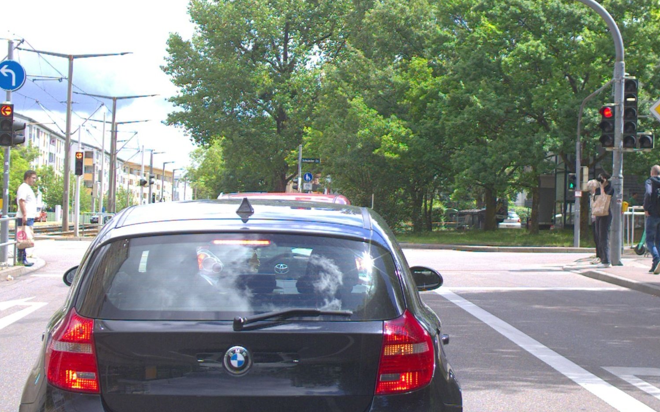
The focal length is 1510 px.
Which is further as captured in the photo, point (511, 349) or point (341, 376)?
point (511, 349)

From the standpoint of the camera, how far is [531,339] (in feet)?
50.5

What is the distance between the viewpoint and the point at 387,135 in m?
65.2

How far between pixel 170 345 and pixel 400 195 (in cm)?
6450

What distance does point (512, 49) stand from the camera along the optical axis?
196ft

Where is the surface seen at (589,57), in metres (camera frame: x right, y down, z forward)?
(9.79, -5.58, 57.12)

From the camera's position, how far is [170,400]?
17.6ft

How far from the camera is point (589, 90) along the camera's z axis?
59.4 m

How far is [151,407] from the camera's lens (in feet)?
17.5

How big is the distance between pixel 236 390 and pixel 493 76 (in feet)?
176

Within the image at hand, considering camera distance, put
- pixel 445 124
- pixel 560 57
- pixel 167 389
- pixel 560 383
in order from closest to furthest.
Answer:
1. pixel 167 389
2. pixel 560 383
3. pixel 560 57
4. pixel 445 124

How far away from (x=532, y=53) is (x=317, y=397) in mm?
51608

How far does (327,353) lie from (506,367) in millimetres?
7823

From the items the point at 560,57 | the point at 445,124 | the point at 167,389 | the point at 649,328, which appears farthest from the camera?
the point at 445,124

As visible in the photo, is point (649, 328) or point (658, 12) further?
point (658, 12)

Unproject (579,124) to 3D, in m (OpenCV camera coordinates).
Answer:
(9.34, -3.03, 56.51)

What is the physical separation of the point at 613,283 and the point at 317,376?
19828mm

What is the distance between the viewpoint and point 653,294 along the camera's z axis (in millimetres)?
22347

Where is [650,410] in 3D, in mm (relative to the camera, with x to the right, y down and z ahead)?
(2206, 1400, 10419)

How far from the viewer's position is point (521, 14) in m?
57.1

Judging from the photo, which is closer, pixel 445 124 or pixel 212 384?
pixel 212 384

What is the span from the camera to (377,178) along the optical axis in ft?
236

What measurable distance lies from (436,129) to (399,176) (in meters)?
4.69
